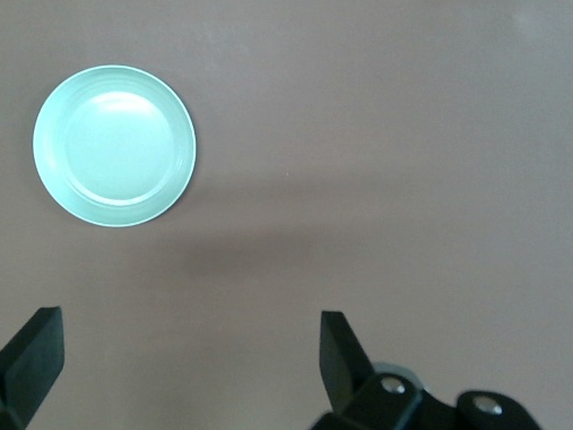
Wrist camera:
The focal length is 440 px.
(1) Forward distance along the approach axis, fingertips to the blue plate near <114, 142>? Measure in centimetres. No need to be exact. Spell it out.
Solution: Forty centimetres.
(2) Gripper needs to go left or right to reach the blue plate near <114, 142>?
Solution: Left.
